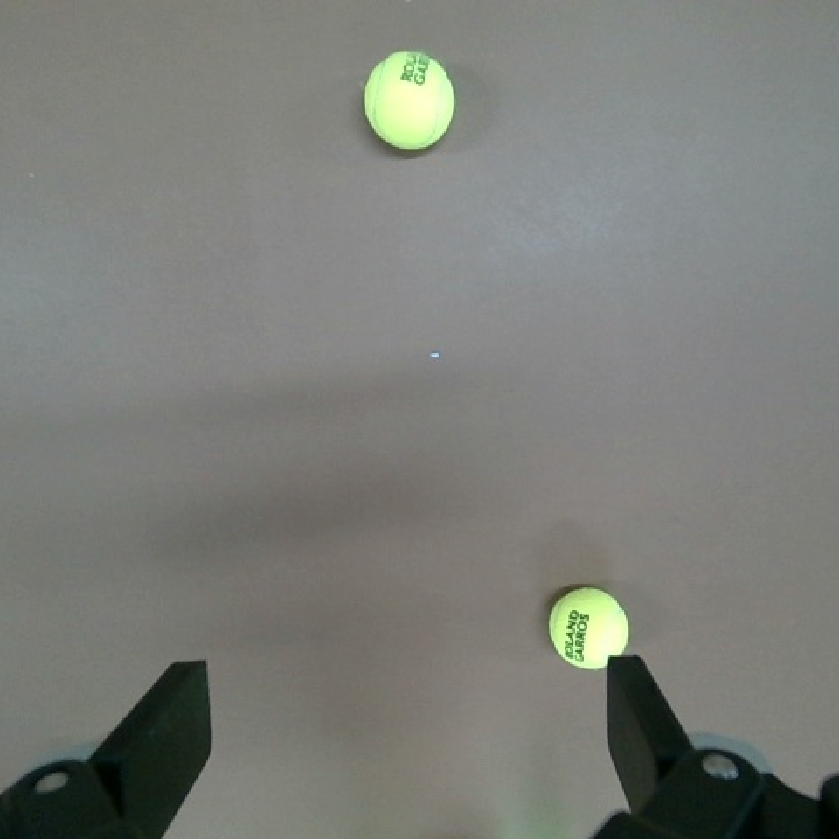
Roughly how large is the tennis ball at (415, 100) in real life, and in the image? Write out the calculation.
Real size ~ 6.6 cm
Edges: (364, 100), (453, 100)
Size in pixels = 453 - 364 = 89 px
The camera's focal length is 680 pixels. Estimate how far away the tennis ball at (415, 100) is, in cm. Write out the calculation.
Distance from the camera = focal length * real size / size in pixels = 680 * 6.6 / 89 = 50.4 cm
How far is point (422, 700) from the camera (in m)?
0.655
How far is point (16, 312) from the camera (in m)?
0.581
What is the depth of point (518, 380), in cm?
59.2
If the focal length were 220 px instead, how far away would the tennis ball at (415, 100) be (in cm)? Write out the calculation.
Distance from the camera = focal length * real size / size in pixels = 220 * 6.6 / 89 = 16.3 cm
